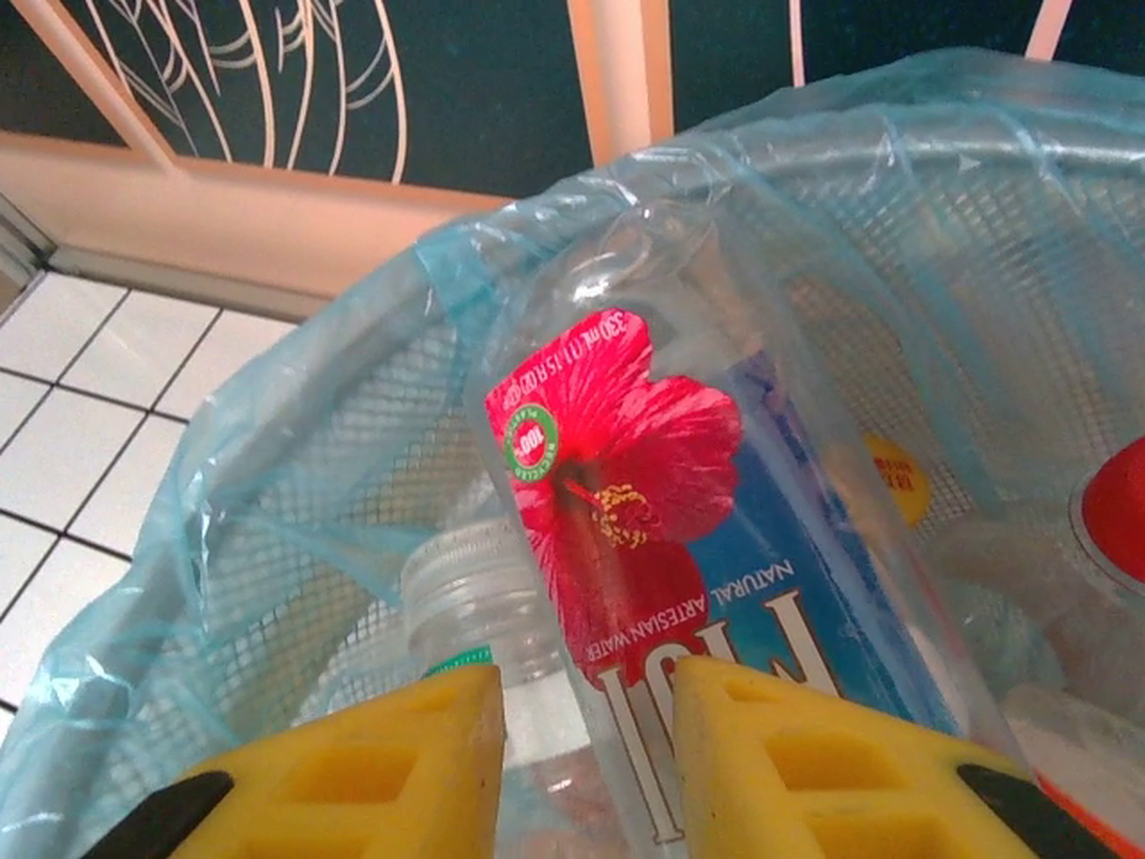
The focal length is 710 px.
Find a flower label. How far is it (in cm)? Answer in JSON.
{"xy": [689, 528], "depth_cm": 9.8}
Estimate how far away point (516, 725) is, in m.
0.136
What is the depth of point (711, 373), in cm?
10.4
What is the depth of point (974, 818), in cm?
5.5
